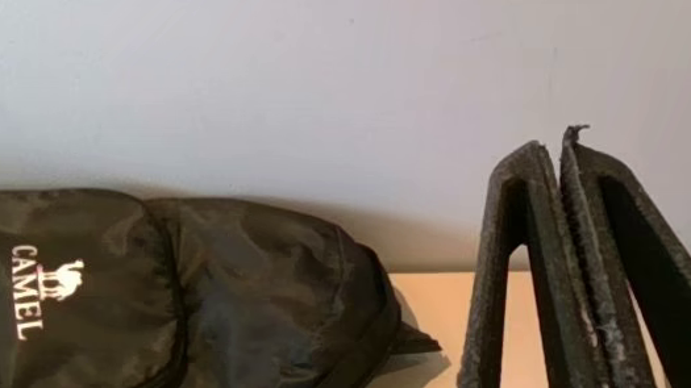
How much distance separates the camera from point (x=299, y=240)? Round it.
Approximately 78 centimeters.

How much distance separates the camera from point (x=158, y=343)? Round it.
Approximately 73 centimeters.

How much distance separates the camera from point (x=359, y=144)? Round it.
Approximately 78 centimeters.

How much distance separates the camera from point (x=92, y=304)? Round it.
Approximately 74 centimeters.

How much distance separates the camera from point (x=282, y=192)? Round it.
Approximately 83 centimeters.

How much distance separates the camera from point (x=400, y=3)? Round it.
Approximately 66 centimeters.

